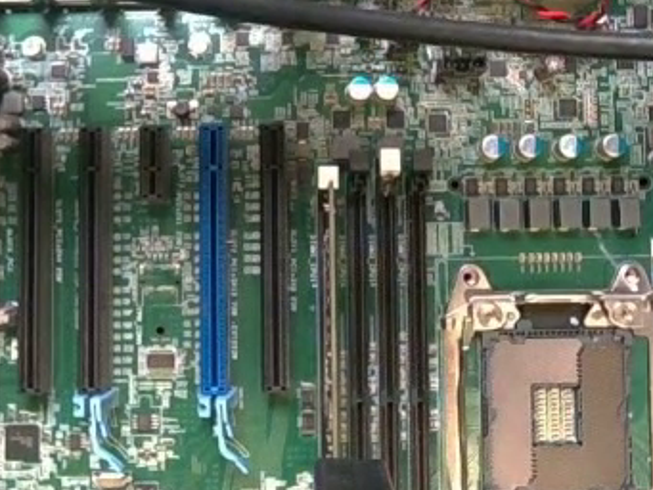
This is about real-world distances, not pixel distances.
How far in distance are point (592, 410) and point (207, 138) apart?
16.0 centimetres

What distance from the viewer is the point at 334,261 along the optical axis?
0.26 metres

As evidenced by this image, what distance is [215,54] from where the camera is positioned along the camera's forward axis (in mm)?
261

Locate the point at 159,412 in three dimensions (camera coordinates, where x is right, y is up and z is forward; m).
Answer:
(-0.057, -0.057, 0.259)

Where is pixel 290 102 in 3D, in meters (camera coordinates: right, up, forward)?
(-0.013, 0.050, 0.262)

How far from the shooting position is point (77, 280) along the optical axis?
0.828 feet

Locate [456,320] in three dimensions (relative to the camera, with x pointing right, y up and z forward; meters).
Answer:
(0.044, -0.026, 0.262)

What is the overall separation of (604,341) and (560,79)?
9.2 cm

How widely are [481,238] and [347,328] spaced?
56 mm

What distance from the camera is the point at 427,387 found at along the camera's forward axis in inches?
10.26

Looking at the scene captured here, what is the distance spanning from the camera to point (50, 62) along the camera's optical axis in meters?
0.26

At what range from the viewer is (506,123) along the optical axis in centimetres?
26.5

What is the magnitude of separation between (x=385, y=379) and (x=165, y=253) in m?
0.09

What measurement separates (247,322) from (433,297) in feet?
0.21

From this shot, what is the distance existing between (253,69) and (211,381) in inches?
4.25

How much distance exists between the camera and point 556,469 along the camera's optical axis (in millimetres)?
263

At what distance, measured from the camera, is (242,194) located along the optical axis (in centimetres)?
26.1

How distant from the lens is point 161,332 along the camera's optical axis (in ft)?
0.85
